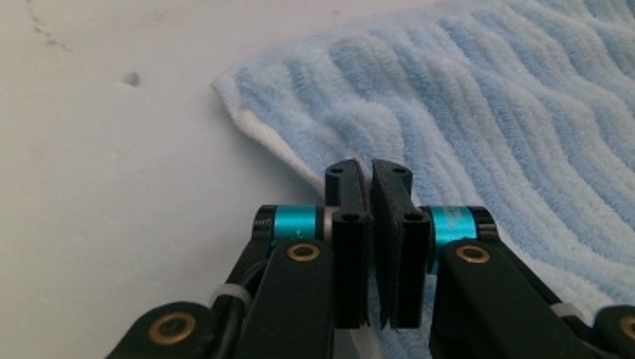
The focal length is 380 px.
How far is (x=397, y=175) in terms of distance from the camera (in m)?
0.090

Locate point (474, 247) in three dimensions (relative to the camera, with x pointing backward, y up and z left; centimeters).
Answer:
(-7.1, -1.3, -3.0)

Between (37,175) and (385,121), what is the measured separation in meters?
0.105

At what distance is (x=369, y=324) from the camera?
0.083 metres

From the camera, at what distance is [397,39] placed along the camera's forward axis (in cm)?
14.2

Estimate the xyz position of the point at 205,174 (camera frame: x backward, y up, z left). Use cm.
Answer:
(-11.8, 0.2, 3.4)

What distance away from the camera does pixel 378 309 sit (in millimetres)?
84

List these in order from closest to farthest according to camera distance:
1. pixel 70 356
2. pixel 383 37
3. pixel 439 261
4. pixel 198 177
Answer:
pixel 439 261 < pixel 70 356 < pixel 198 177 < pixel 383 37

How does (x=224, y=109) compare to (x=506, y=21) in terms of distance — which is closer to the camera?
(x=224, y=109)

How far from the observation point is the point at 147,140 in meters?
0.122

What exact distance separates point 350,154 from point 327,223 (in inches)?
1.21

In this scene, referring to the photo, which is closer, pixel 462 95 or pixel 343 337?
pixel 343 337

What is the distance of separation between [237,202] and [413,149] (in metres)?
0.054

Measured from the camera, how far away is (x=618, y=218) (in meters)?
0.104

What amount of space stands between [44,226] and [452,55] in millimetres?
144

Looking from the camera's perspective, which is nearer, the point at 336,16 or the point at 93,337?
the point at 93,337

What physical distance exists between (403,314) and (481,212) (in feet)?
0.090

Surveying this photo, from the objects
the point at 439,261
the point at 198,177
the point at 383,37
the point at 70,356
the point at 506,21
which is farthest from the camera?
the point at 506,21

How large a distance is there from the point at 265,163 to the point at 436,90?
0.204 ft

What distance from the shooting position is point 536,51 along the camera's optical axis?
15.1 centimetres

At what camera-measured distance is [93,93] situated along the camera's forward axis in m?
0.130

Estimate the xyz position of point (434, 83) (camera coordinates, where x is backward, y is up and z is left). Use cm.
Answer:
(-12.7, 3.3, -4.0)

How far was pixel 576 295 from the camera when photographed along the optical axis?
9.1 cm
